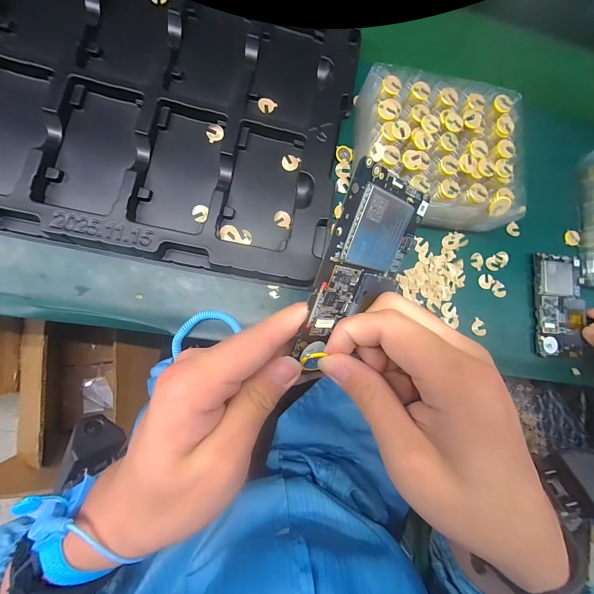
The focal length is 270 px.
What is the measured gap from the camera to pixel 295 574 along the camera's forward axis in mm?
184

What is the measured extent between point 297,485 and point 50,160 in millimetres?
409

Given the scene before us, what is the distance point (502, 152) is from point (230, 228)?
0.971 feet

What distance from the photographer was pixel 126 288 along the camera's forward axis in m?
0.268

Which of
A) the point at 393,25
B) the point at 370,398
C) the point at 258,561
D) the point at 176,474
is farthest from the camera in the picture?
the point at 393,25

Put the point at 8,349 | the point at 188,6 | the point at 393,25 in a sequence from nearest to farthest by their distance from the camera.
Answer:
the point at 188,6 < the point at 8,349 < the point at 393,25

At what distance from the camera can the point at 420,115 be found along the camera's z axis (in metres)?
0.274

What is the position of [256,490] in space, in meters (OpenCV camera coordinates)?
(-0.041, 0.197, 0.274)

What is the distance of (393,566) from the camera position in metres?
0.237

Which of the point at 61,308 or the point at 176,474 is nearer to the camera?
the point at 176,474

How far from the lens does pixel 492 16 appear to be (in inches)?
41.38

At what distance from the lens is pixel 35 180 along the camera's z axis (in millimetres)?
249

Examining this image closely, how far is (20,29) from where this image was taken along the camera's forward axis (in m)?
0.275

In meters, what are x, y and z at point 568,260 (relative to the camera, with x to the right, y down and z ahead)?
(0.340, -0.046, 0.337)

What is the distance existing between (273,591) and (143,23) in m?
0.525

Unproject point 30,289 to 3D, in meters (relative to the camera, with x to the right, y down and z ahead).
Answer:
(-0.253, -0.007, 0.255)

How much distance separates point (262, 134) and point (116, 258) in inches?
7.97

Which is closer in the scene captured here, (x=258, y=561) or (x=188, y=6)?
(x=258, y=561)

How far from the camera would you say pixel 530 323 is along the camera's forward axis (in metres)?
0.328

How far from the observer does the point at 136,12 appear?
29.4cm

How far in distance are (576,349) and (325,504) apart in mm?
347

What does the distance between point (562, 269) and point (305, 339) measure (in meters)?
0.372

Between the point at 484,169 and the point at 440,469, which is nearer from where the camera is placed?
the point at 440,469
